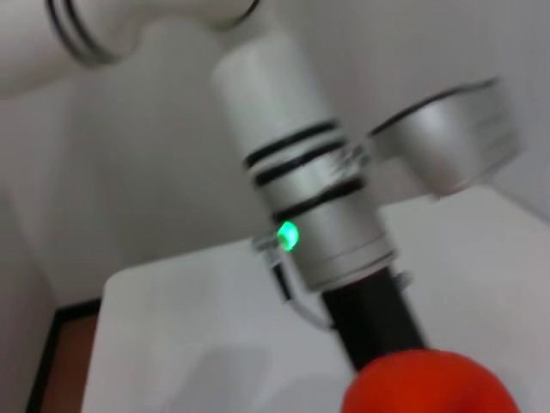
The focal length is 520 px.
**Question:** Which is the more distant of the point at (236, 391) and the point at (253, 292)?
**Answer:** point at (253, 292)

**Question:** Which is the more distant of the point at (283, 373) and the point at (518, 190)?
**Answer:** point at (518, 190)

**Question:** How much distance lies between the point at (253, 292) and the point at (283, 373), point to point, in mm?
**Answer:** 147

